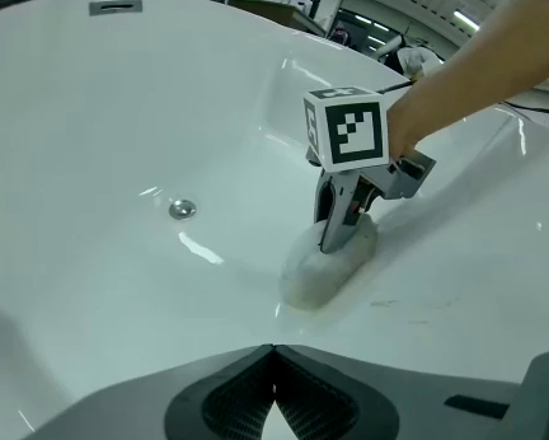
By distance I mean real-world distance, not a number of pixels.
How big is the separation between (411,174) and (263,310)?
1.048 feet

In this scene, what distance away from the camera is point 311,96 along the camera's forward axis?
0.177 m

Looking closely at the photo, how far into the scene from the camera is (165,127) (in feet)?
1.404

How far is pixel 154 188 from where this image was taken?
1.484 ft

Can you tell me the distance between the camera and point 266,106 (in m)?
0.767

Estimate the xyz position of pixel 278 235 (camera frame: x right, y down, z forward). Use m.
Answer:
(0.011, 0.039, 0.469)

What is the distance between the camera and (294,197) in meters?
0.589

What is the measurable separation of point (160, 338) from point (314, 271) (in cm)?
27.0

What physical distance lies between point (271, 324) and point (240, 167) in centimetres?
48.6

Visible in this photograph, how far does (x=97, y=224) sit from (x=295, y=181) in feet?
1.875

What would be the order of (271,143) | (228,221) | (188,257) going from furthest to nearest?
1. (271,143)
2. (228,221)
3. (188,257)

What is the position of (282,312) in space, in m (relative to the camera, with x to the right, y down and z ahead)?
(0.016, 0.175, 0.337)

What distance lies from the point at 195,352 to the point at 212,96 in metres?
0.645

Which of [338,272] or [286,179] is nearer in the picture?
[338,272]

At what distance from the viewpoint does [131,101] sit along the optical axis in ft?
1.054

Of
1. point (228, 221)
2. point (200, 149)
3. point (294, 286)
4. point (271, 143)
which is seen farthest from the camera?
point (271, 143)

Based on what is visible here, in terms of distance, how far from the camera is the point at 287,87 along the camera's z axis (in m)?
0.735

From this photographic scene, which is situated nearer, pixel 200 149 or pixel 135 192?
pixel 135 192

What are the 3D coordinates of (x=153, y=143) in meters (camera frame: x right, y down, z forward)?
(-0.287, -0.194, 0.411)

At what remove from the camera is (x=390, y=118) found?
7.21 inches

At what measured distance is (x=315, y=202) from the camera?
0.940 feet

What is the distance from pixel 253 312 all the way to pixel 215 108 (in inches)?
22.92

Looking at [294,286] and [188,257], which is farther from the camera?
[188,257]
